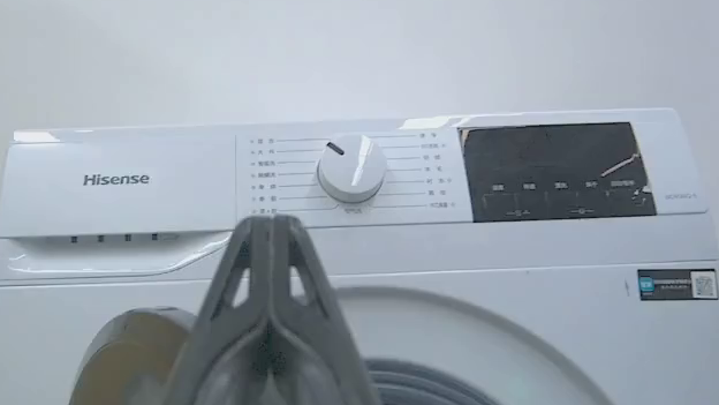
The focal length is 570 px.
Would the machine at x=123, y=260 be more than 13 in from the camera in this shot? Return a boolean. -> true
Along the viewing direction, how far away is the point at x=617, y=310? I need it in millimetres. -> about 475 mm
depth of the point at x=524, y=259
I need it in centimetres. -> about 47.8 cm
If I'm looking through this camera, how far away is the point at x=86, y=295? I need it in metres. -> about 0.427 m
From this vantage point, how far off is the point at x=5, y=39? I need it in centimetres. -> about 90.7 cm
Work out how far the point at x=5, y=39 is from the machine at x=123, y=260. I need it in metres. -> about 0.717 m
